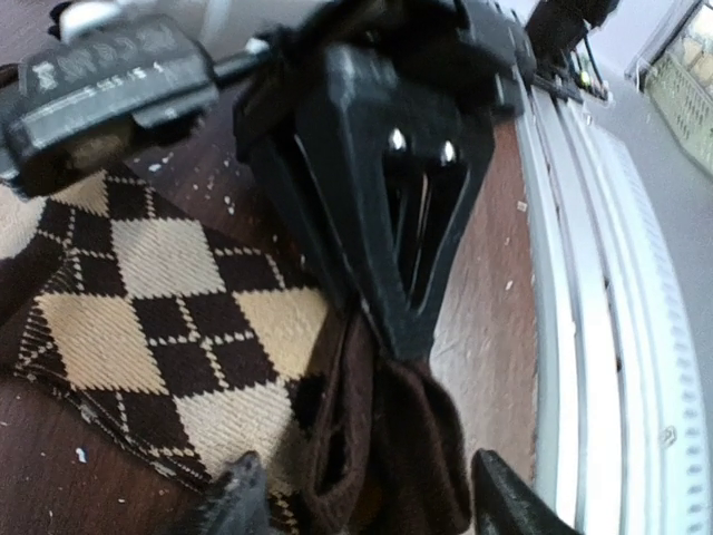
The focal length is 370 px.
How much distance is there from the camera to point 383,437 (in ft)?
0.34

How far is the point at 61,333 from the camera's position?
0.302 ft

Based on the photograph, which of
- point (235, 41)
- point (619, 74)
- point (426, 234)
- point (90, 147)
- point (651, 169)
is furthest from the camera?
point (619, 74)

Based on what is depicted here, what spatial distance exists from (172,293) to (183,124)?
58 millimetres

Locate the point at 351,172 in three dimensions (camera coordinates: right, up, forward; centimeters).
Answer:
(-0.4, 2.5, 8.6)

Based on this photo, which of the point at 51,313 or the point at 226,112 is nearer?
the point at 51,313

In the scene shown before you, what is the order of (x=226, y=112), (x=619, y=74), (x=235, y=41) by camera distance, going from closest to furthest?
(x=226, y=112), (x=235, y=41), (x=619, y=74)

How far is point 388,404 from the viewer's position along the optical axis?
10.5 centimetres

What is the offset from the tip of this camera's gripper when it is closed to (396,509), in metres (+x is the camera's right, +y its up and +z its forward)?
(0.008, -0.016, 0.003)

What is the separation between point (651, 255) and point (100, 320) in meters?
0.31

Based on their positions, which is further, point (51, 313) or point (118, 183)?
point (118, 183)

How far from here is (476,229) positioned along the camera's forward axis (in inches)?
6.88

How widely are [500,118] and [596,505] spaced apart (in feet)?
0.52

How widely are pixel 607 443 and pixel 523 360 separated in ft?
0.20

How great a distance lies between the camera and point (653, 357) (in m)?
0.16

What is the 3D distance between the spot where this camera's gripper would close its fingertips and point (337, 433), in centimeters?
1.4

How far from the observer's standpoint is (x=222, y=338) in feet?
0.36

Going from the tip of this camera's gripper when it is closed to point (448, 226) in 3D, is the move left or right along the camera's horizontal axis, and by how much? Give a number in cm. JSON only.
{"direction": "right", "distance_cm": 2.4}

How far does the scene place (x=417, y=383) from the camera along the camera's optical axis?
10.4cm

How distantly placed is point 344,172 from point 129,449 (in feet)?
0.34

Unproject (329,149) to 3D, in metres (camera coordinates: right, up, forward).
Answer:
(-0.009, 0.031, 0.087)

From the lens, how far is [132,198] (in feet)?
0.41

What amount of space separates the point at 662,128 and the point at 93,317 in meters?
0.64

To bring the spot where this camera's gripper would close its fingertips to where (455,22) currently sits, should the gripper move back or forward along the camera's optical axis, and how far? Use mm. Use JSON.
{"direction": "back", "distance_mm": 18}

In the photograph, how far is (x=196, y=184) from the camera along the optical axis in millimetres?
146

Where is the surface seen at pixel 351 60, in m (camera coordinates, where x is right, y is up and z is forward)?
(-0.004, 0.051, 0.078)

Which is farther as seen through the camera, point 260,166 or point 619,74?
point 619,74
